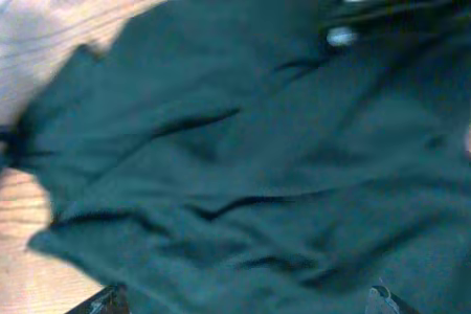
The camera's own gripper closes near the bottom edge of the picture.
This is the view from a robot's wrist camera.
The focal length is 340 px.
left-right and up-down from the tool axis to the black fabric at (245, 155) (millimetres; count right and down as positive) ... (-4, 28)
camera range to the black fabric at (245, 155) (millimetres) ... 300
